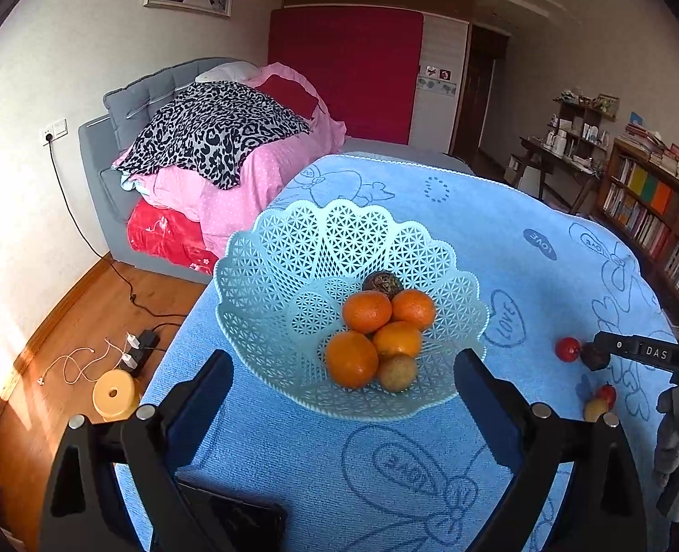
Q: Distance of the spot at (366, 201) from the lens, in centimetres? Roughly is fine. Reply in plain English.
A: The depth is 41 cm.
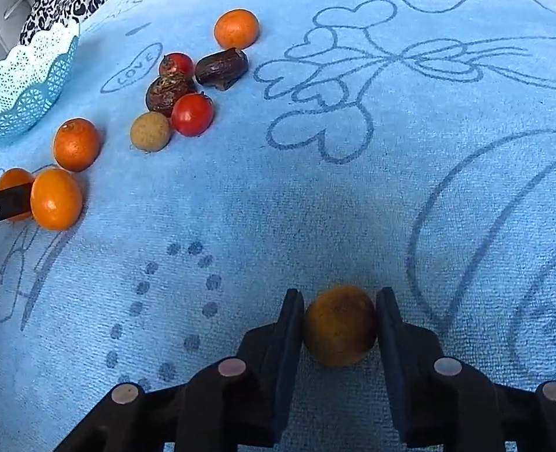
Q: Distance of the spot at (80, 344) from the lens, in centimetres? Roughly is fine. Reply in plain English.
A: The depth is 15 cm.
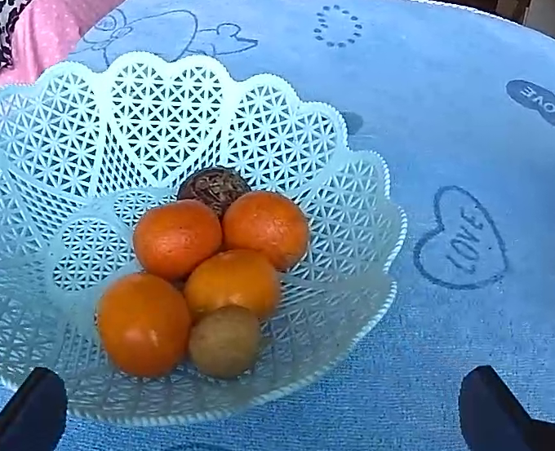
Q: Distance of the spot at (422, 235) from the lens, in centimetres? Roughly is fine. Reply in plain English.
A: The depth is 27 cm.
